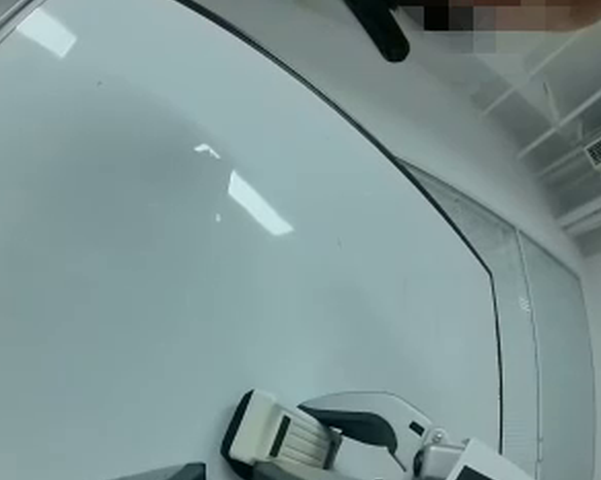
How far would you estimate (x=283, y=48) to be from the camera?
4.944 ft

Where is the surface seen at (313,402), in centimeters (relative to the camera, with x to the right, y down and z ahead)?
(1.6, 13.8, 24.4)

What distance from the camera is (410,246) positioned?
0.542m

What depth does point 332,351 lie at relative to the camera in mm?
317

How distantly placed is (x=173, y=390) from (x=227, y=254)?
0.124m

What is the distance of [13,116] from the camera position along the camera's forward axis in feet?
0.573

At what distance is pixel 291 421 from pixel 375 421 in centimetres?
6.7

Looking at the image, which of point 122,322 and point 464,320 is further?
point 464,320

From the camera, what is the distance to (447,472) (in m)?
0.150

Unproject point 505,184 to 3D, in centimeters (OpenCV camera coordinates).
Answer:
(134.7, -40.9, 200.4)

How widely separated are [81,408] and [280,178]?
0.295 metres

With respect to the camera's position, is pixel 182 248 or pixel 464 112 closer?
pixel 182 248

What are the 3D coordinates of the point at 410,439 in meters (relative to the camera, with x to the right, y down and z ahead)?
(0.086, 0.137, 0.193)

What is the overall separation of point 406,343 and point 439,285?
0.203 meters

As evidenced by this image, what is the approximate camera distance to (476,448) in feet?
0.488

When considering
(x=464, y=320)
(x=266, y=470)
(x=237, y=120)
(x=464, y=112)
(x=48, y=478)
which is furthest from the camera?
(x=464, y=112)

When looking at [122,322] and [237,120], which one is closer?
[122,322]

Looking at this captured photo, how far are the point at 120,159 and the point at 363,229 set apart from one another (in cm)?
31.8

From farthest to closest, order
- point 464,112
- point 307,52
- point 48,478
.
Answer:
1. point 464,112
2. point 307,52
3. point 48,478

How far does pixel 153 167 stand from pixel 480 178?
79.10 inches

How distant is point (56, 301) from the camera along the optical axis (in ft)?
0.508

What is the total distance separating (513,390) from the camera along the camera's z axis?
1.230m

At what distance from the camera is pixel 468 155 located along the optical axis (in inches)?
73.57
